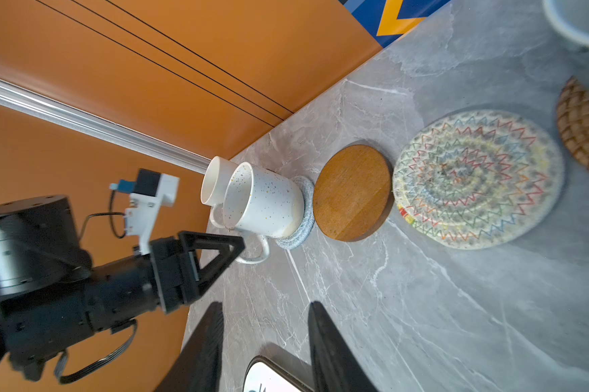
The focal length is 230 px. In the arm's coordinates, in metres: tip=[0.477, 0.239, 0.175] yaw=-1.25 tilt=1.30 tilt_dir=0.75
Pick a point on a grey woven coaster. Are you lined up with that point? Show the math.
Grey woven coaster: pixel (300, 230)
Where the gripper would land if it went straight down: (443, 327)
Offset right in the image ≈ -0.136 m
Offset up in the image ≈ 0.121 m
Image right, in the arm's axes = (cos(yaw), sin(yaw)) = (cos(-1.25), sin(-1.25)) = (0.315, -0.949)
Image up, in the arm's axes = (-sin(yaw), cos(yaw)) = (0.949, 0.315)
Move = offset right · image right + offset up · image up = -0.136 · (0.315, -0.949) + 0.121 · (0.949, 0.315) = (0.072, 0.167) m
Target = tip + move = (0.477, 0.239) + (0.072, 0.167) = (0.549, 0.406) m
Length of the move = √(0.072² + 0.167²) = 0.182 m
Lined up (within 0.02 m)? 0.182 ≥ 0.02, so no
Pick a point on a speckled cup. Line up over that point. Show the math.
Speckled cup: pixel (264, 201)
Where the gripper would land if it went straight down: (443, 327)
Offset right in the image ≈ -0.116 m
Offset up in the image ≈ 0.131 m
Image right, in the arm's axes = (cos(yaw), sin(yaw)) = (cos(-1.25), sin(-1.25)) = (0.315, -0.949)
Image up, in the arm's axes = (-sin(yaw), cos(yaw)) = (0.949, 0.315)
Move = offset right · image right + offset up · image up = -0.116 · (0.315, -0.949) + 0.131 · (0.949, 0.315) = (0.088, 0.151) m
Target = tip + move = (0.477, 0.239) + (0.088, 0.151) = (0.565, 0.390) m
Length of the move = √(0.088² + 0.151²) = 0.175 m
Lined up before moving (within 0.02 m)? 0.175 ≥ 0.02, so no
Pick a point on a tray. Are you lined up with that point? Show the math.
Tray: pixel (270, 369)
Where the gripper would land if it went straight down: (443, 327)
Offset right in the image ≈ -0.207 m
Offset up in the image ≈ -0.030 m
Image right, in the arm's axes = (cos(yaw), sin(yaw)) = (cos(-1.25), sin(-1.25)) = (0.315, -0.949)
Image up, in the arm's axes = (-sin(yaw), cos(yaw)) = (0.949, 0.315)
Move = offset right · image right + offset up · image up = -0.207 · (0.315, -0.949) + (-0.030) · (0.949, 0.315) = (-0.094, 0.187) m
Target = tip + move = (0.477, 0.239) + (-0.094, 0.187) = (0.383, 0.426) m
Length of the move = √((-0.094)² + 0.187²) = 0.209 m
Lined up (within 0.02 m)? 0.209 ≥ 0.02, so no
